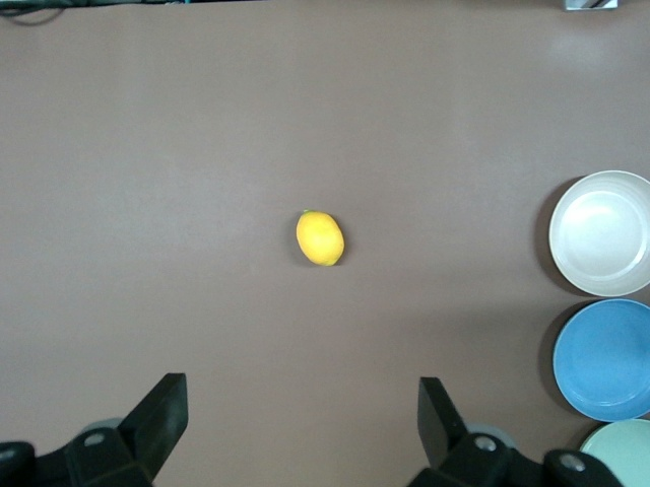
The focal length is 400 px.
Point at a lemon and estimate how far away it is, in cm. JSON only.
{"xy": [319, 235], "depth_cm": 56.3}
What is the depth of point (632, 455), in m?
0.613
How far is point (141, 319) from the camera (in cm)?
62.1
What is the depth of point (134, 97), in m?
0.614
